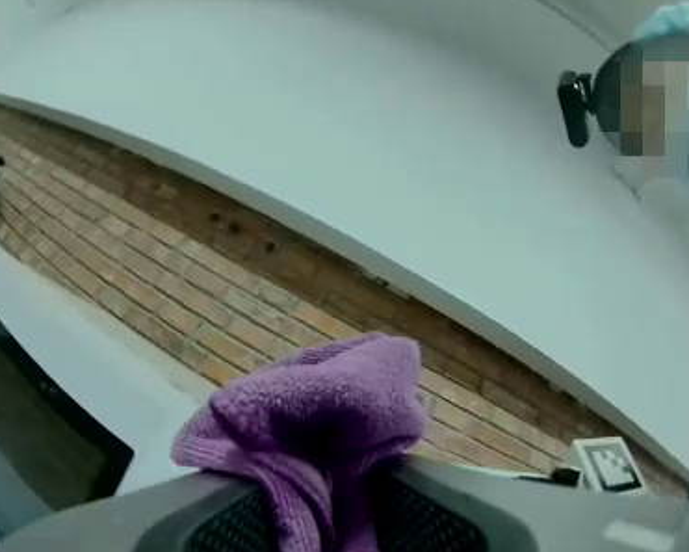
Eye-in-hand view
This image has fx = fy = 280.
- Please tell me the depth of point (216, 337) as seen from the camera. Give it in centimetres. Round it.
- 63 centimetres
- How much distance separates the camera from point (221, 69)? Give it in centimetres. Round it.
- 88 centimetres
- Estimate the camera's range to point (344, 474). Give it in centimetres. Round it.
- 9 centimetres
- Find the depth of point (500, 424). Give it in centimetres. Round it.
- 67 centimetres
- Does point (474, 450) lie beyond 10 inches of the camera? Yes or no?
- yes
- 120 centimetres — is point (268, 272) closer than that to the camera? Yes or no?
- yes
